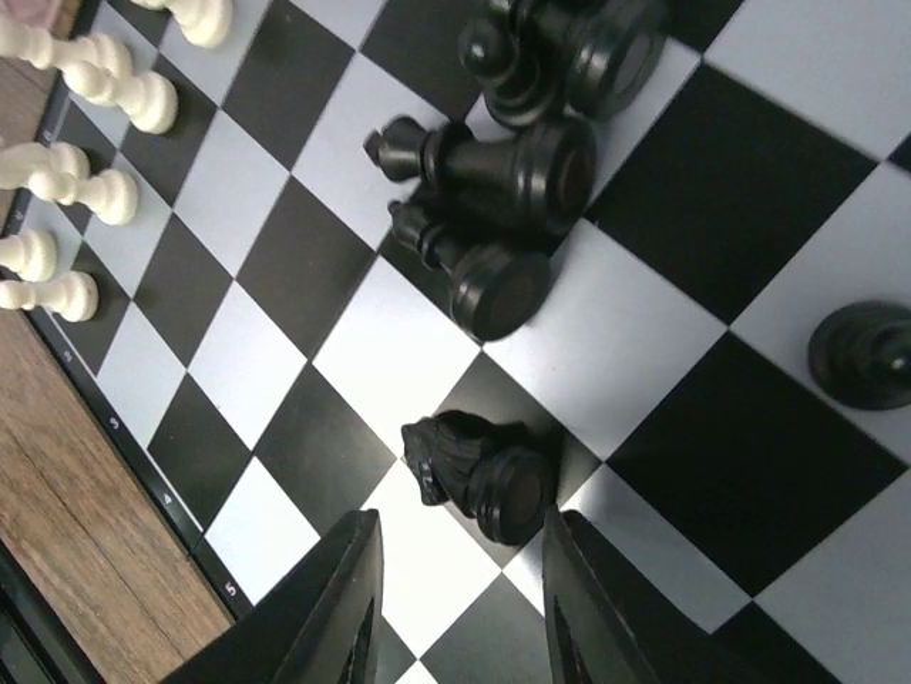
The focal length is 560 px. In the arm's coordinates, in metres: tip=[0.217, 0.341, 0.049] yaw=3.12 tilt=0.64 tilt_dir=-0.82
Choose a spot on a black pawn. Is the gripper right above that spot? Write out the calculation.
Black pawn: at (861, 345)
Where the gripper would land: (469, 537)
Offset right in the image ≈ 0.057 m
Offset up in the image ≈ 0.033 m
Image right, in the arm's axes = (cos(yaw), sin(yaw)) = (cos(3.12), sin(3.12)) = (-1.000, 0.022)
Image up, in the arm's axes = (-sin(yaw), cos(yaw)) = (-0.022, -1.000)
Move = offset right · image right + offset up · image up = 0.057 · (-1.000, 0.022) + 0.033 · (-0.022, -1.000) = (-0.058, -0.032) m
Target = tip + move = (0.217, 0.341) + (-0.058, -0.032) = (0.159, 0.309) m
Distance to move = √((-0.058)² + (-0.032)²) = 0.066 m
Lined up (within 0.02 m)? 0.066 ≥ 0.02, so no
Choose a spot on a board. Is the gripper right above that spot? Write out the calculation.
Board: at (261, 349)
Where the gripper would land: (469, 537)
Offset right in the image ≈ -0.065 m
Offset up in the image ≈ 0.033 m
Image right, in the arm's axes = (cos(yaw), sin(yaw)) = (cos(3.12), sin(3.12)) = (-1.000, 0.022)
Image up, in the arm's axes = (-sin(yaw), cos(yaw)) = (-0.022, -1.000)
Move = offset right · image right + offset up · image up = -0.065 · (-1.000, 0.022) + 0.033 · (-0.022, -1.000) = (0.064, -0.034) m
Target = tip + move = (0.217, 0.341) + (0.064, -0.034) = (0.281, 0.307) m
Distance to move = √(0.064² + (-0.034)²) = 0.072 m
Lined up (within 0.02 m)? 0.072 ≥ 0.02, so no
